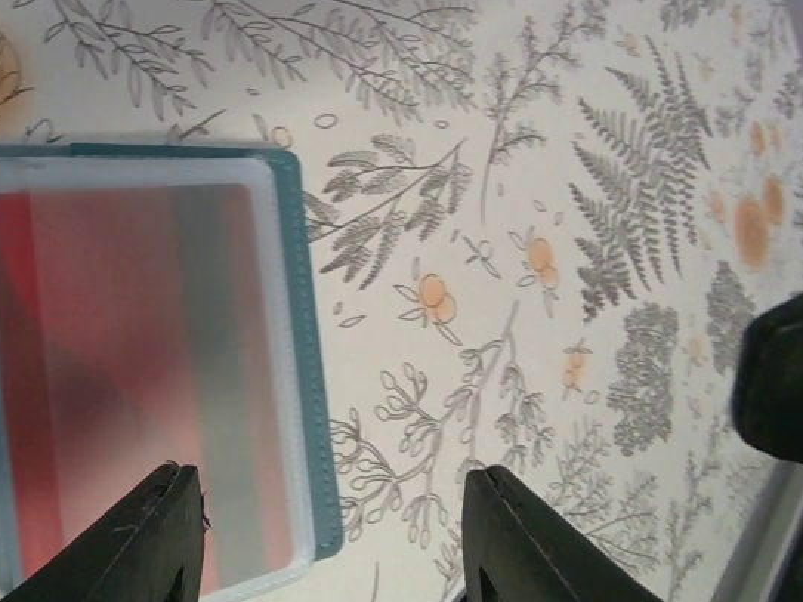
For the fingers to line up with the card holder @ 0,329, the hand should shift 6.2 cm left.
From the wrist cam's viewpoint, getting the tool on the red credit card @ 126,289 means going up.
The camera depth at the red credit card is 13.1 cm.
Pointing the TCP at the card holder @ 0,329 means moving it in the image up.
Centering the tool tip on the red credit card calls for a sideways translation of 4.3 cm left.
